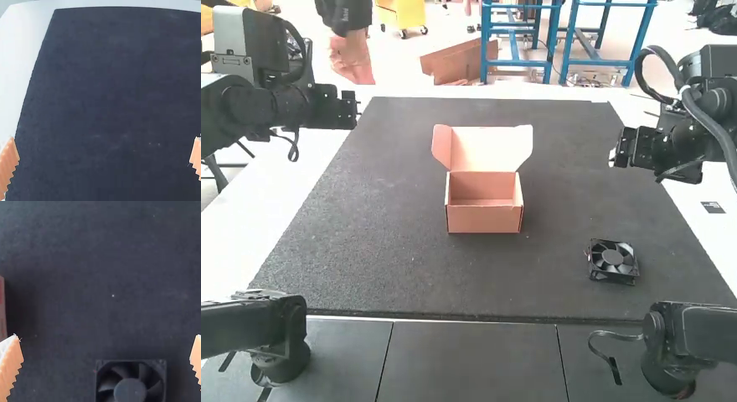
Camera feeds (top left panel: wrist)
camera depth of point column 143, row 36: 28.0 inches
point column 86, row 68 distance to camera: 24.1 inches
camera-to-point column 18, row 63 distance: 25.8 inches
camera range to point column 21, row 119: 20.1 inches
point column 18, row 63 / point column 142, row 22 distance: 17.5 inches
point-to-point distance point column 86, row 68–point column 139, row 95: 6.3 inches
